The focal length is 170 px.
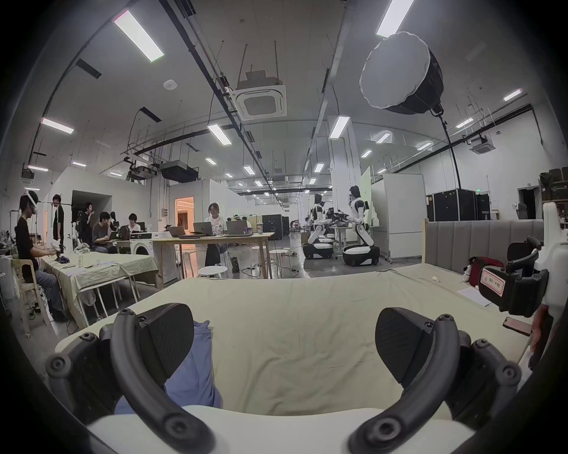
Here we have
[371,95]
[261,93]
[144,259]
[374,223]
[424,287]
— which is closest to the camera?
[424,287]

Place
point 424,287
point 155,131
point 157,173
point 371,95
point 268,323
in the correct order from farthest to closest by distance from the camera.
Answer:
1. point 157,173
2. point 155,131
3. point 371,95
4. point 424,287
5. point 268,323

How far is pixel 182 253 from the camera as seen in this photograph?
100.44 inches

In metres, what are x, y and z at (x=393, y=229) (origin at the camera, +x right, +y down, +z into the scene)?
(2.141, 0.044, 2.894)

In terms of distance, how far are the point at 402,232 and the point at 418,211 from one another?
0.59m

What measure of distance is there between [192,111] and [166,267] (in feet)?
17.63

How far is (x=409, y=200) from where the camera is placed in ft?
9.12

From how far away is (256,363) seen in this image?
0.37 meters

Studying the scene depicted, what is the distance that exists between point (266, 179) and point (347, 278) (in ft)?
26.78

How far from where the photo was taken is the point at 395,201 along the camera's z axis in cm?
285.1

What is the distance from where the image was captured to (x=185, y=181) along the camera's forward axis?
21.334ft

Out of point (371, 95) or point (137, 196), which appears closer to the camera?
point (371, 95)

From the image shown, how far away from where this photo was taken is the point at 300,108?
5141 millimetres

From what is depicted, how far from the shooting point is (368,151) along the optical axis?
729.5 centimetres

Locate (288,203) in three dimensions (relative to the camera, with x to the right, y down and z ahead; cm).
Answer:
(20.8, -128.9, 882.3)

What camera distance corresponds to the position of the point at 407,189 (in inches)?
109.40

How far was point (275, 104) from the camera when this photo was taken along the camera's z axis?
2.77m

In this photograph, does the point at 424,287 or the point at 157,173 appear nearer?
the point at 424,287

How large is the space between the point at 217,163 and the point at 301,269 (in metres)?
7.99

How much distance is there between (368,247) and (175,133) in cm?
781.1

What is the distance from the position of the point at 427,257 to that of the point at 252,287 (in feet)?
4.60

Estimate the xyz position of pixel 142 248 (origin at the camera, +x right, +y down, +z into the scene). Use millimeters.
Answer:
(-2182, 317, 1982)

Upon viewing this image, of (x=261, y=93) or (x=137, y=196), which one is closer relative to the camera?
(x=261, y=93)
